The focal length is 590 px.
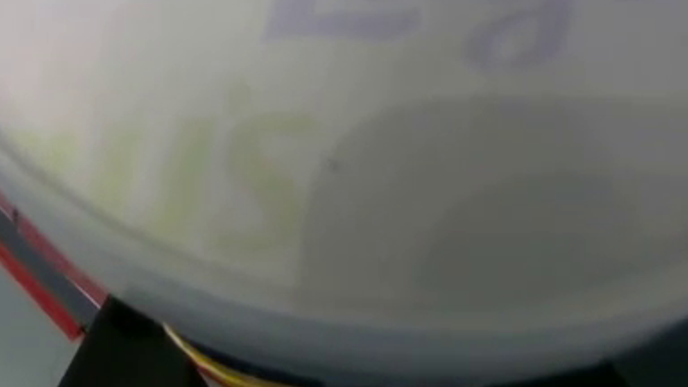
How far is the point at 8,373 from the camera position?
3.574 feet

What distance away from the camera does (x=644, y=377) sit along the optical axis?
0.280m

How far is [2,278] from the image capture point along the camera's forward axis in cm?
119.1

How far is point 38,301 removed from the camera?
1.149m
